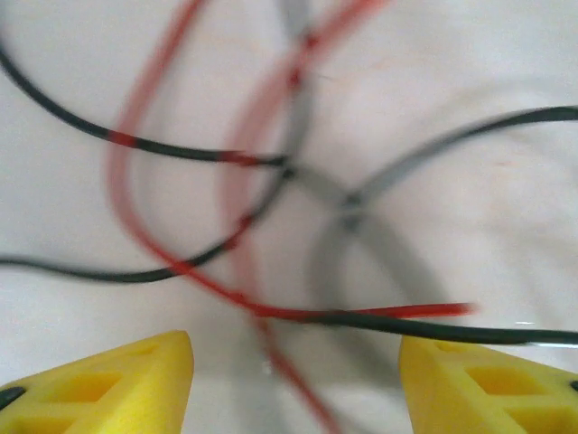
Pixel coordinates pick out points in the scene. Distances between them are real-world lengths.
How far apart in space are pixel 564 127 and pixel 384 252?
0.193ft

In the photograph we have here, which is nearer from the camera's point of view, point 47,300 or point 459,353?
point 459,353

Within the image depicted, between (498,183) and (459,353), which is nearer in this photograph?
(459,353)

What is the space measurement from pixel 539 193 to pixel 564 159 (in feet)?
0.036

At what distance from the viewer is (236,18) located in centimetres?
9.8

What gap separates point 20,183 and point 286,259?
0.277ft

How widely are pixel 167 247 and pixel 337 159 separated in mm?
56

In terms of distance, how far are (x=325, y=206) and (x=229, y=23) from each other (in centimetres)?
5.8

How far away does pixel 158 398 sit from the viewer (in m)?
0.073

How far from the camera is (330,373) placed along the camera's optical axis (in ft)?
0.348

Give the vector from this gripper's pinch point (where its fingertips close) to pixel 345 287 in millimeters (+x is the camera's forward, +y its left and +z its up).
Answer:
(10, -15, 14)

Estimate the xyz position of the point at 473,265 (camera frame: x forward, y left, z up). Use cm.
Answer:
(10.0, -5.2, -1.4)

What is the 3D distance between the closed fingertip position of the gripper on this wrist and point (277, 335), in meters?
0.013

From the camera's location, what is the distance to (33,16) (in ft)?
0.335

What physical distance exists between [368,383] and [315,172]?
65 mm

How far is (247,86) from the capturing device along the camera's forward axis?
3.93 inches

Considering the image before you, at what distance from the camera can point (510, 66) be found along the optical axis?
94 mm

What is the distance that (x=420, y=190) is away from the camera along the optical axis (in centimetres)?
9.9

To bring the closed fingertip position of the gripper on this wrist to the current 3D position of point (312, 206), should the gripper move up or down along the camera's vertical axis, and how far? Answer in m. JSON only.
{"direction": "up", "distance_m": 0.038}

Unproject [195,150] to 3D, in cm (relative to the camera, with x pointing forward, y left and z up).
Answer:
(10.2, 2.7, 1.9)

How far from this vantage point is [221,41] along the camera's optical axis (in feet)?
0.325

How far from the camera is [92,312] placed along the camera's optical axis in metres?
0.110

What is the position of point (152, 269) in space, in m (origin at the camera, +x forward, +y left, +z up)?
(0.107, 0.041, -0.016)

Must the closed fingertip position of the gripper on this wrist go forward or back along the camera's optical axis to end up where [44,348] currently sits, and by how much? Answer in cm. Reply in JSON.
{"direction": "forward", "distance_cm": 1.8}
